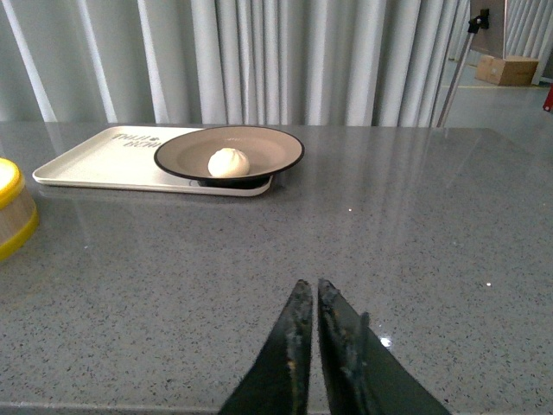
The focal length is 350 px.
How wide is the bun at x=229, y=161, for grasping purposes?
A) 29 millimeters
B) 56 millimeters

B

